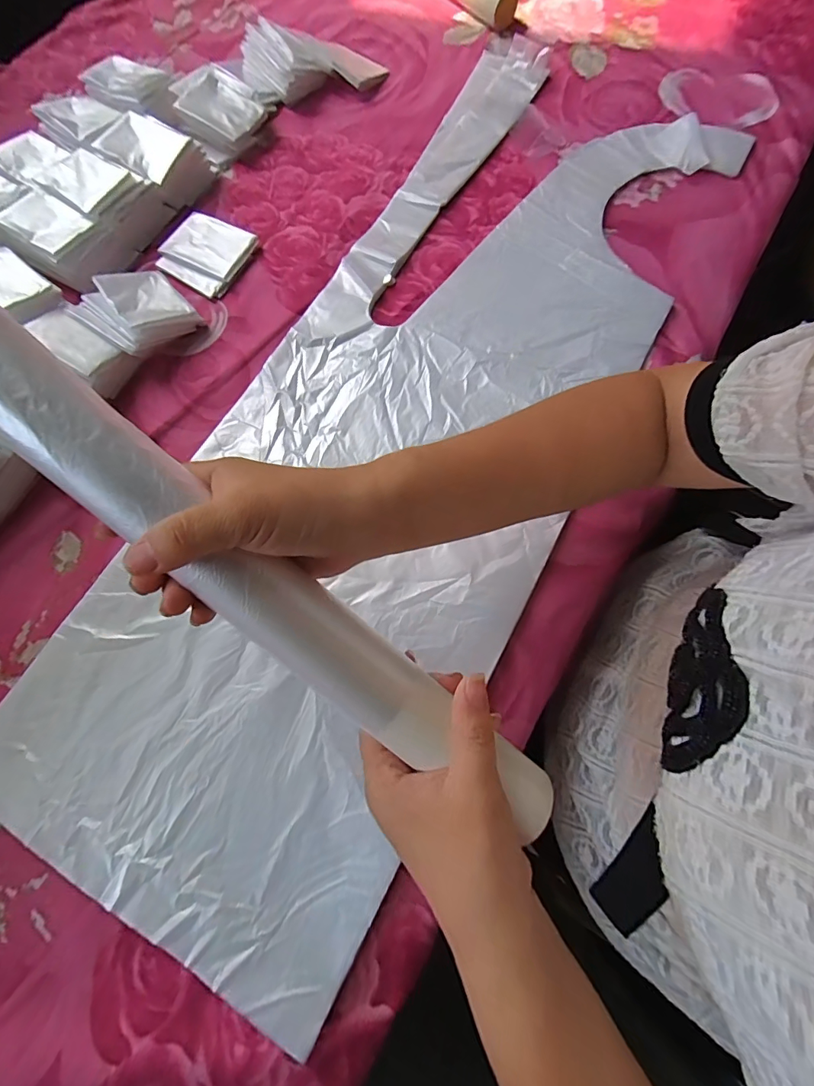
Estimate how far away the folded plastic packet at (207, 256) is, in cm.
46.5
